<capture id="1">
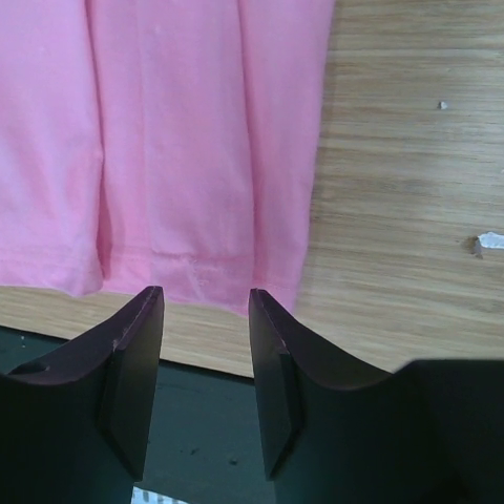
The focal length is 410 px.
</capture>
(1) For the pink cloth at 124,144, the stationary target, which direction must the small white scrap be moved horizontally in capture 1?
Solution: left
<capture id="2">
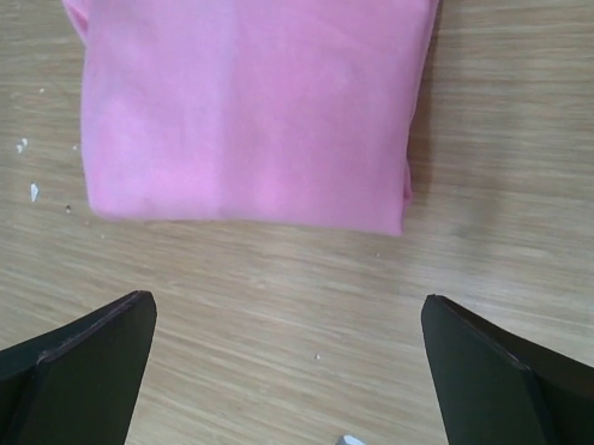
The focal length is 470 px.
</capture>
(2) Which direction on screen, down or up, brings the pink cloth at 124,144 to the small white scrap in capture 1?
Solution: down
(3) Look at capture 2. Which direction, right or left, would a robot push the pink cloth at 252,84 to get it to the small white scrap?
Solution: right
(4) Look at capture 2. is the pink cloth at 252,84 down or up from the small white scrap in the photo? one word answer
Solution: up
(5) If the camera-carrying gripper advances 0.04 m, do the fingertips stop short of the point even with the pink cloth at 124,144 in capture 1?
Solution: yes
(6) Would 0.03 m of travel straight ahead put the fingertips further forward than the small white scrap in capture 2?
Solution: yes
